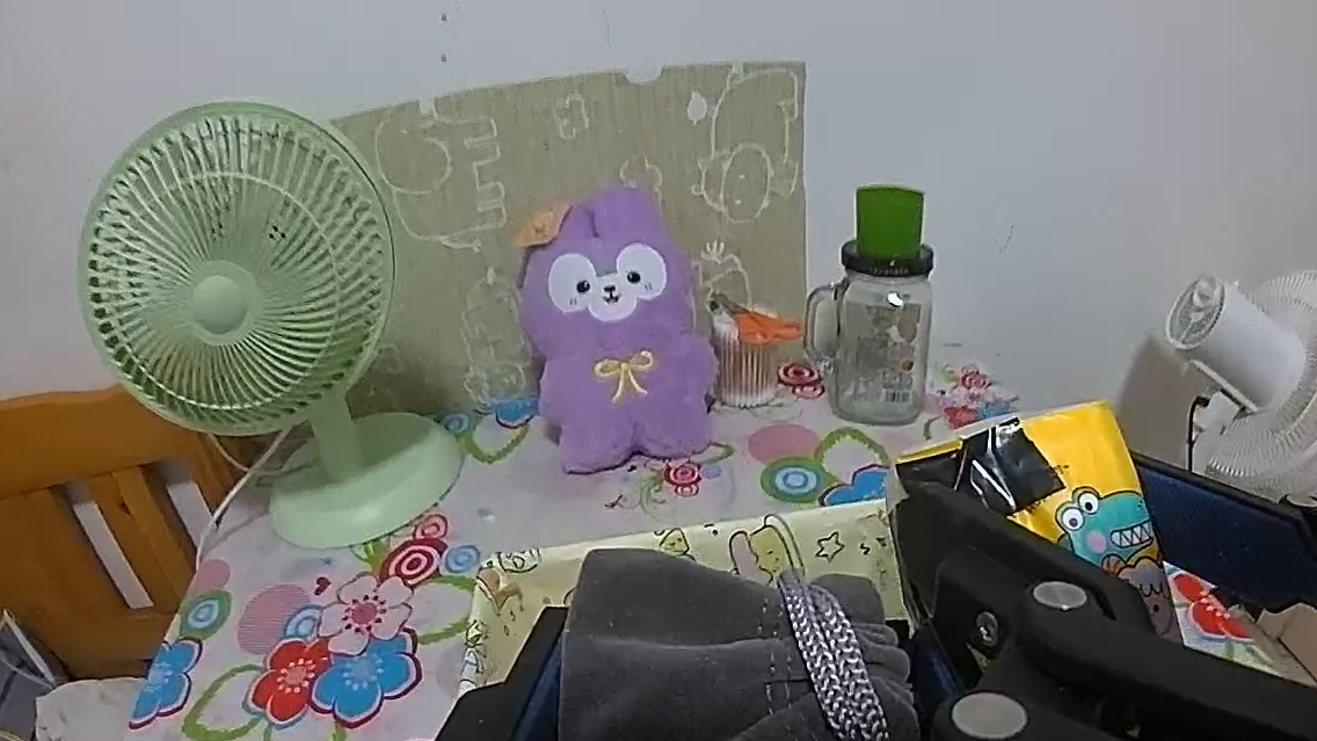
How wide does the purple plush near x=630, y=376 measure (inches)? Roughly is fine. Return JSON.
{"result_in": 5}
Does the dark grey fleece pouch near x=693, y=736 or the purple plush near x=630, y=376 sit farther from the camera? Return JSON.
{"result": "purple plush"}
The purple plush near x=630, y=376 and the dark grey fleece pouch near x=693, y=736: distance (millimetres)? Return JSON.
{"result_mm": 440}
